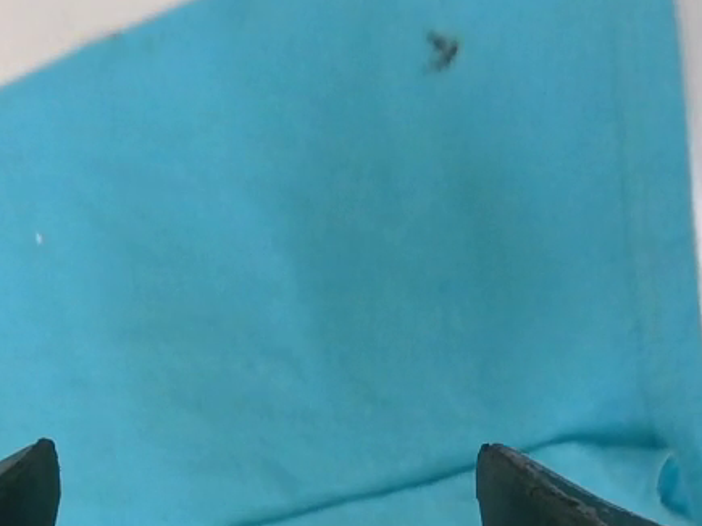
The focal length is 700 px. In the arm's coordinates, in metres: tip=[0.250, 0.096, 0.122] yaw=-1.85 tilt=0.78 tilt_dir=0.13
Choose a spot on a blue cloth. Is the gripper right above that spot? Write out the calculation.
Blue cloth: pixel (276, 258)
Where the gripper would land: (384, 371)
Gap right in the image: about -0.040 m
Gap up in the image: about 0.039 m
Image right, in the arm's axes = (cos(yaw), sin(yaw)) = (cos(-1.85), sin(-1.85)) = (-0.276, -0.961)
Image up, in the arm's axes = (-sin(yaw), cos(yaw)) = (0.961, -0.276)
Move = gap right * image right + gap up * image up = -0.040 * (-0.276, -0.961) + 0.039 * (0.961, -0.276) = (0.049, 0.028) m
New position = tip + move = (0.250, 0.096) + (0.049, 0.028) = (0.299, 0.124) m
Length of the move = sqrt(0.049^2 + 0.028^2) = 0.056 m
Lined up (within 0.02 m)? 0.056 >= 0.02, so no
